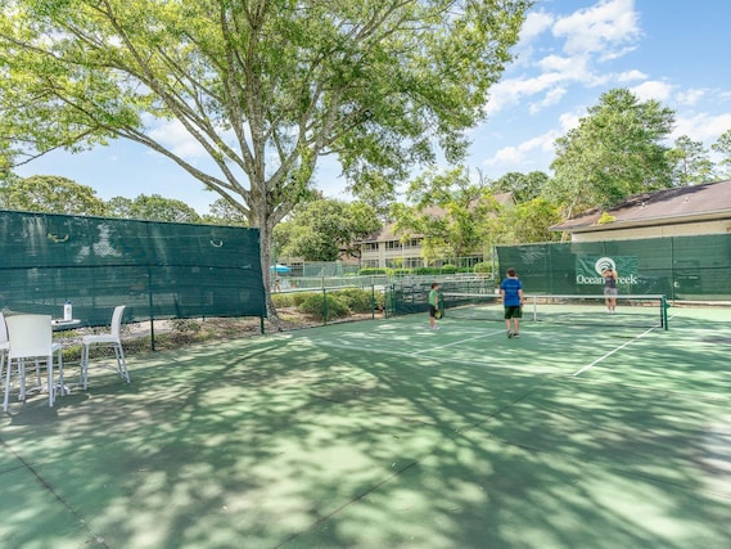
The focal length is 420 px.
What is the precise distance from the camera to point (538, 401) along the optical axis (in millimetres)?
5441

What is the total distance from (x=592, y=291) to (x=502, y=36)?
1093 centimetres

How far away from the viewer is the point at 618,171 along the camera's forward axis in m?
27.5

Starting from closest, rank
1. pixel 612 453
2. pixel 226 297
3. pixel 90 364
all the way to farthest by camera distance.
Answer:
pixel 612 453 → pixel 90 364 → pixel 226 297

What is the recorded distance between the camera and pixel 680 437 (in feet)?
13.9

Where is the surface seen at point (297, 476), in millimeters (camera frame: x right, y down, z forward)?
(-579, 1706, 3562)

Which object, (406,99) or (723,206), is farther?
(723,206)

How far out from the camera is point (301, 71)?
14.3 metres

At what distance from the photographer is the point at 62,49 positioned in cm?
1173

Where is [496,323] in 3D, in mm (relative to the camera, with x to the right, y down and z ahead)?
(4111, 1535, 13293)

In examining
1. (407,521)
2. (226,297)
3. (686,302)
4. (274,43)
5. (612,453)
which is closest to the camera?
(407,521)

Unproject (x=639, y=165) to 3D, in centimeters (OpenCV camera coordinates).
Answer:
(1863, -745, 2889)

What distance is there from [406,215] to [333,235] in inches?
893

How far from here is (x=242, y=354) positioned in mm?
9126

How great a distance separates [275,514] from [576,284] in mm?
18315

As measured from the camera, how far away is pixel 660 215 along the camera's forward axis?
68.4 feet

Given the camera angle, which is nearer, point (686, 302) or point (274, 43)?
point (274, 43)

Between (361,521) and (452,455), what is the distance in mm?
1302

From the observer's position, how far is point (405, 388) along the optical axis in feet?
20.4

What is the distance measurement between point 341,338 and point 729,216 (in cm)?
1925

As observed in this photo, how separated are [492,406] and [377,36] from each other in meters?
13.2

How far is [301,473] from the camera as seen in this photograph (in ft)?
11.8

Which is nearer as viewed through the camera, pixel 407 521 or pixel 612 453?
pixel 407 521
